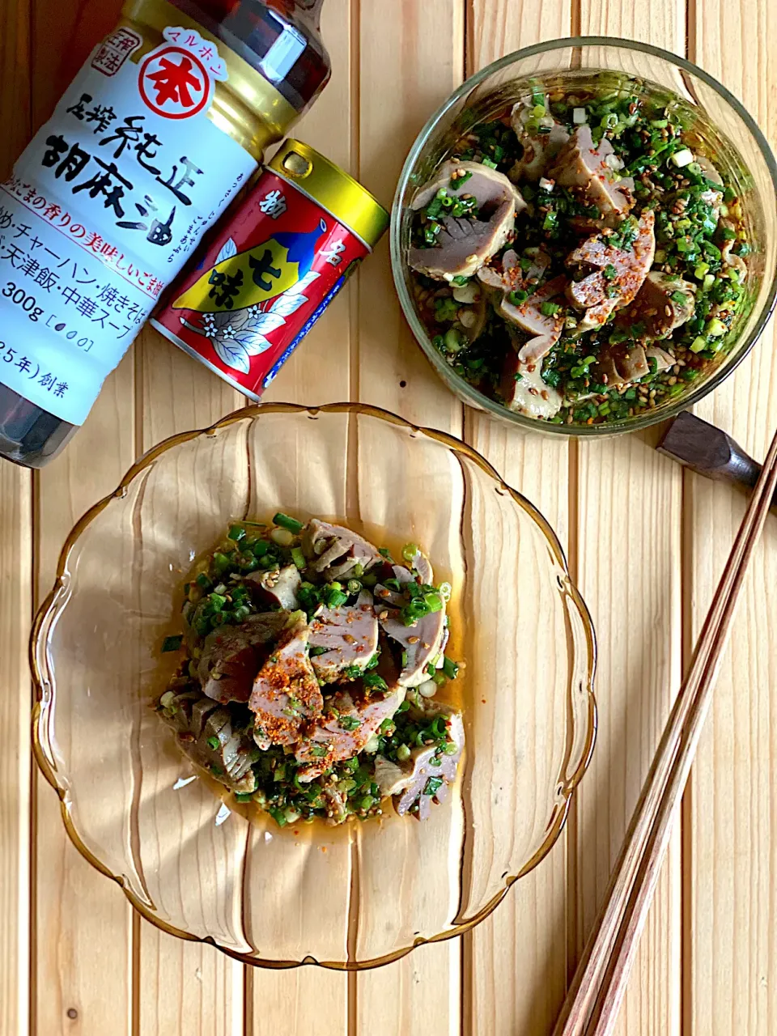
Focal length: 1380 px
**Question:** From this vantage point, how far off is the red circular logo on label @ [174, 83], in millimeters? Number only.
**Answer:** 395

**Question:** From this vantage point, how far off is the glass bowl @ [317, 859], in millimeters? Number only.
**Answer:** 436

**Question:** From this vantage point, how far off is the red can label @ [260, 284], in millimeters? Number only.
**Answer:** 423

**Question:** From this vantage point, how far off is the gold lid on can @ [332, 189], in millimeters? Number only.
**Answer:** 414

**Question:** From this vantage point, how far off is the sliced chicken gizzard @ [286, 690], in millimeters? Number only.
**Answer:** 399

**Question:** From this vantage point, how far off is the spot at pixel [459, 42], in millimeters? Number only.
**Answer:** 457

